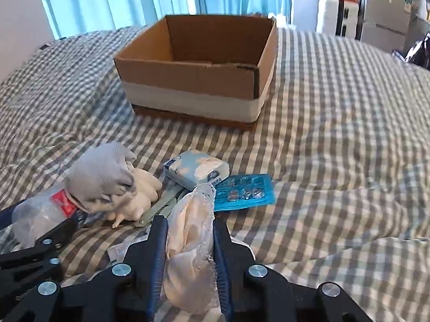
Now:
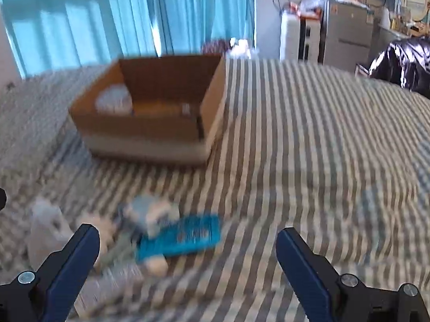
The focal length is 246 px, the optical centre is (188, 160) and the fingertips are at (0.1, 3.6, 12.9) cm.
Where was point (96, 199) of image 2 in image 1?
[139, 154]
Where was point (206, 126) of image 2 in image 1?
[260, 86]
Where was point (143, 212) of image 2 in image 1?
[192, 169]
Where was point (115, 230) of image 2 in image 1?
[159, 186]
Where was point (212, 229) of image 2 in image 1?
[265, 190]
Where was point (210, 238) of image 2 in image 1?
[263, 199]
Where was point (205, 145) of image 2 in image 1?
[257, 105]
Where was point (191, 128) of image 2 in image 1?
[248, 84]
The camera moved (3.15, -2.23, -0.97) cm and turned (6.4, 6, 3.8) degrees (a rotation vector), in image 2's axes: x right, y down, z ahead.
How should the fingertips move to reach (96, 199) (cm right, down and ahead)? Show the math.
Same point in image 1: (139, 154)
Lens distortion: too large to triangulate
Depth: about 35.4 cm
Right of the camera: about -14.0 cm
Down from the camera: about 5.9 cm
Offset = (right, down, depth) - fingertips = (-14.0, 5.9, 35.4) - (0.1, 3.6, 12.9) = (-14.1, 2.3, 22.5) cm
Between the fingers? no
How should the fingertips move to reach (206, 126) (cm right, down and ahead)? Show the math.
Same point in image 1: (260, 86)
Lens distortion: too large to triangulate
Depth: about 33.5 cm
Right of the camera = (x - centre x) * depth / focal length = (206 - 188) * 33.5 / 246 = 2.5 cm
Down from the camera = (y - centre y) * depth / focal length = (126 - 160) * 33.5 / 246 = -4.6 cm
Offset = (right, down, depth) - fingertips = (2.5, -4.6, 33.5) - (0.1, 3.6, 12.9) = (2.4, -8.2, 20.6) cm
Between the fingers? no
